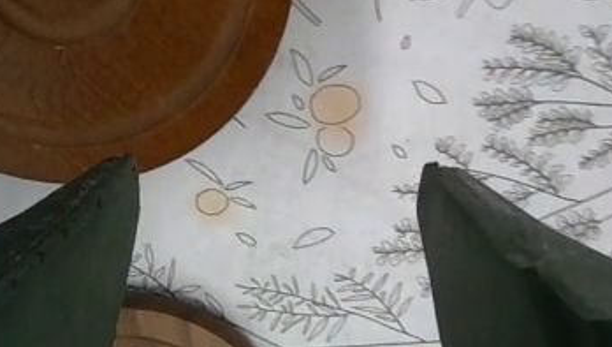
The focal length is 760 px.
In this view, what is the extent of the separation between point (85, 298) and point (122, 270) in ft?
0.086

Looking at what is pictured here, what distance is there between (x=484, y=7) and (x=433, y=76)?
0.070 ft

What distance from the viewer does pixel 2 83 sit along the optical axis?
0.178 meters

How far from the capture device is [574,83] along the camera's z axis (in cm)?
19.4

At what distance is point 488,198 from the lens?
0.120 meters

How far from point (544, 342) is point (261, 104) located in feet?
0.398

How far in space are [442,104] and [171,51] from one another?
7.0 centimetres

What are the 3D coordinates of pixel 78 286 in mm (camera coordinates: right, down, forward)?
(-33, 16, 111)

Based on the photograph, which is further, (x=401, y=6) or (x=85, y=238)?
(x=401, y=6)

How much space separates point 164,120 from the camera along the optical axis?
0.600ft

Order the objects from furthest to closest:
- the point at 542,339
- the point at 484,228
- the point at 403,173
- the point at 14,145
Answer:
the point at 403,173 > the point at 14,145 > the point at 484,228 > the point at 542,339

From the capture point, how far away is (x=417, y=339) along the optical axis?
0.743ft

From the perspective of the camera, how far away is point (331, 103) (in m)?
0.194

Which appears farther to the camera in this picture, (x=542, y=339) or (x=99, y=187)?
(x=99, y=187)

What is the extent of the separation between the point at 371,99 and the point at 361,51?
1.3 centimetres

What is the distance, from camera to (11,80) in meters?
0.178

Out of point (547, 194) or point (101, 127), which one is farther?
point (547, 194)

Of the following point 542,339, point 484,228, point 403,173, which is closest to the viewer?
point 542,339

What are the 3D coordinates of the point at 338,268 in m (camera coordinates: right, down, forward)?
(0.009, 0.026, 0.215)

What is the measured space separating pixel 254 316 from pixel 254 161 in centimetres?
4.8

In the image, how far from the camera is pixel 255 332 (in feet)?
0.732

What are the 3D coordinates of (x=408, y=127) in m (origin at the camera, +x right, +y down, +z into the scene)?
(0.027, -0.012, 0.197)

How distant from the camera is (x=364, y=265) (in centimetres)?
21.5
